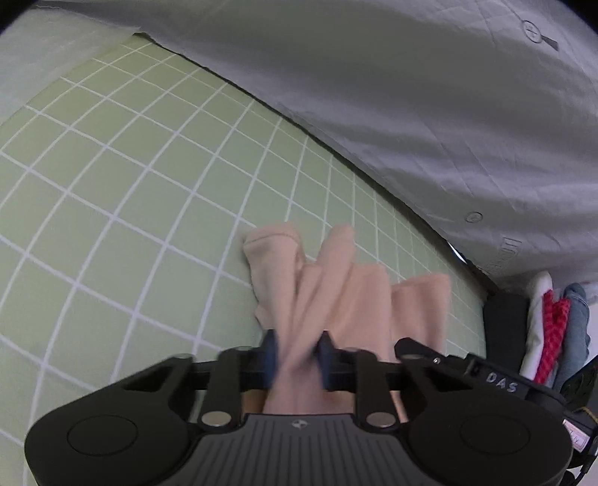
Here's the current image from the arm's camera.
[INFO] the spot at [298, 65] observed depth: 230 mm
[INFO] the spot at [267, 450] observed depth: 50 mm
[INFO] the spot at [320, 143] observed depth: 327 mm
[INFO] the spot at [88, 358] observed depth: 123 mm
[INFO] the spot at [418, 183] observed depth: 316 mm
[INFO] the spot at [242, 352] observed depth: 100 mm
